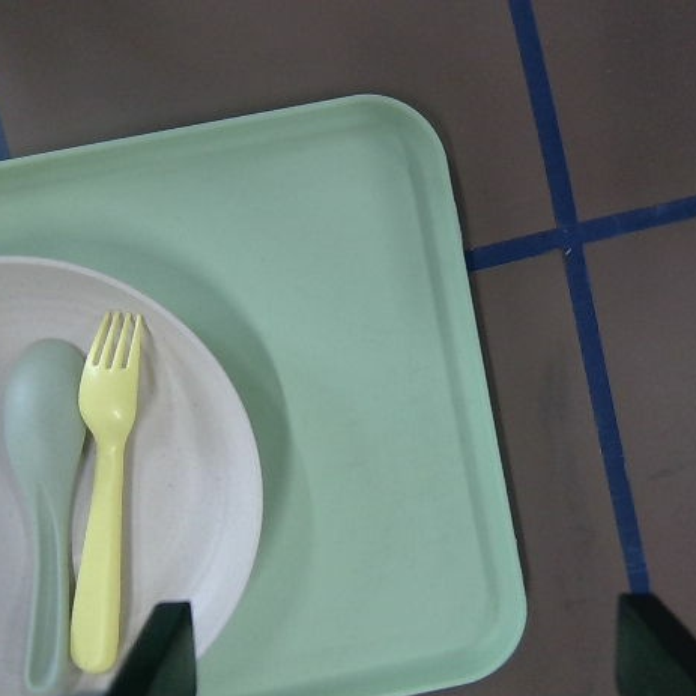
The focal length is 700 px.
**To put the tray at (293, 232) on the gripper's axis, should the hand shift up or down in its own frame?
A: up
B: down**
A

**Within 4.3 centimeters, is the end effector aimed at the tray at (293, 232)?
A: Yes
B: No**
B

